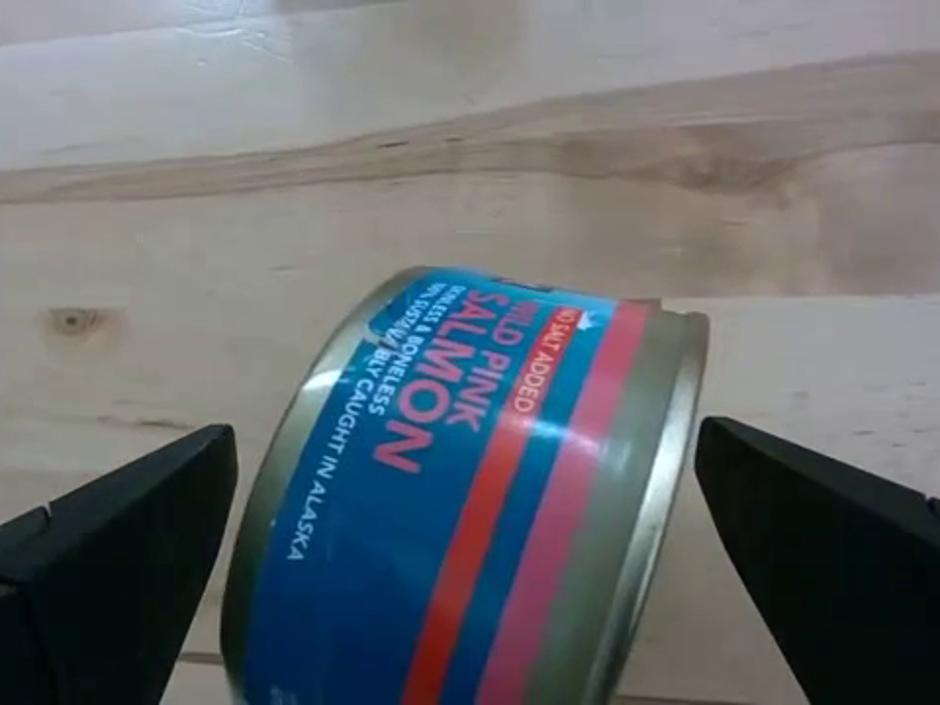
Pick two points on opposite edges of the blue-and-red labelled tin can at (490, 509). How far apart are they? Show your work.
True span ≈ 4.5 cm
Edge pixels: (260, 470), (660, 538)
Apparent span = √((660 - 260)² + (538 - 470)²) = 406 px
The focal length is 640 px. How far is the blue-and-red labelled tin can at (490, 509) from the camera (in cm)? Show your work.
Depth = focal length × true span / apparent span = 640 × 4.5 / 406 = 7.1 cm
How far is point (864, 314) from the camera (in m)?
0.138
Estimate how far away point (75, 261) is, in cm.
18.0
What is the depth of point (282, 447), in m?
0.076
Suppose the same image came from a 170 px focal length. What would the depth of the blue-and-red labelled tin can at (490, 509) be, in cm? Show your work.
Depth = focal length × true span / apparent span = 170 × 4.5 / 406 = 1.9 cm
